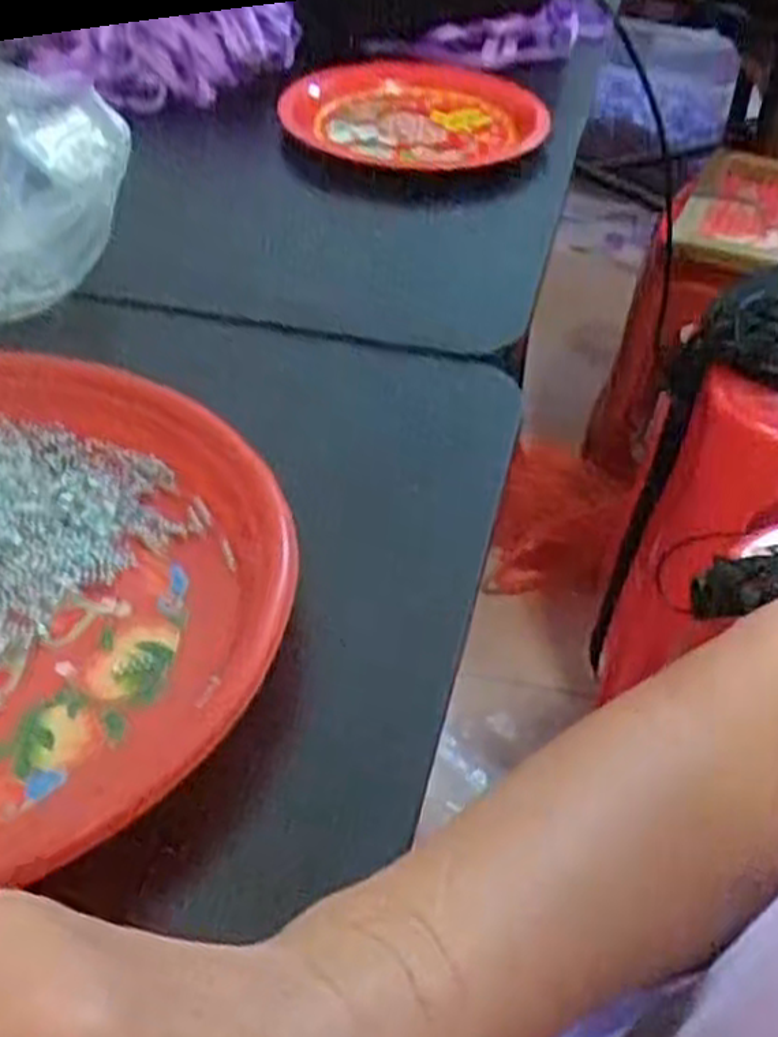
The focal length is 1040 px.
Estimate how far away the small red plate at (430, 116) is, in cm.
66.5
